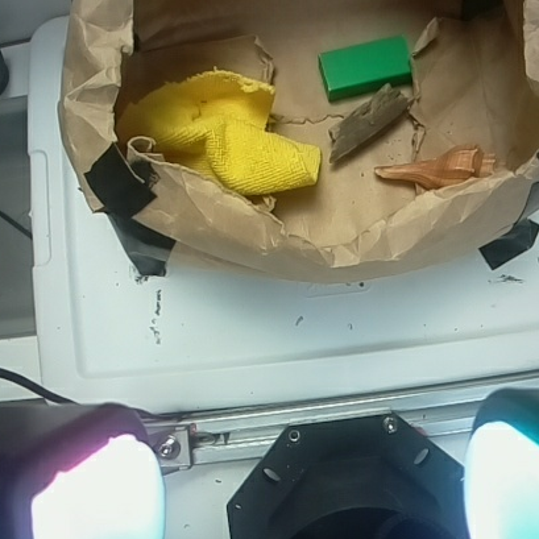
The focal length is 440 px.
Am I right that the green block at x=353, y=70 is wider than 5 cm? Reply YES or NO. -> NO
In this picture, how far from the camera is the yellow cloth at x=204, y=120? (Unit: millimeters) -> 258 mm
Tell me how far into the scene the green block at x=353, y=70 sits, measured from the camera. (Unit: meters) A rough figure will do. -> 0.29 m
